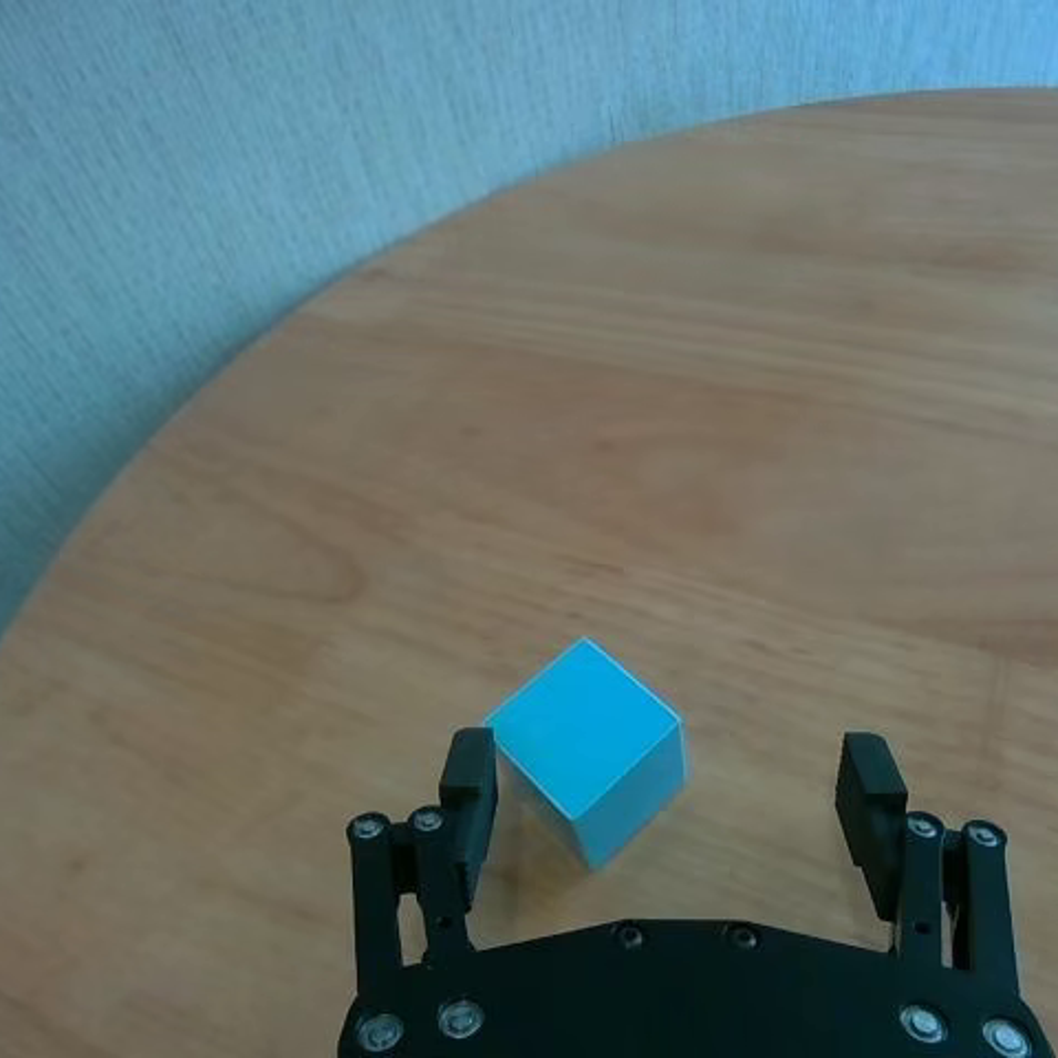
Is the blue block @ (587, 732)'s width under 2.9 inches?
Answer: Yes.
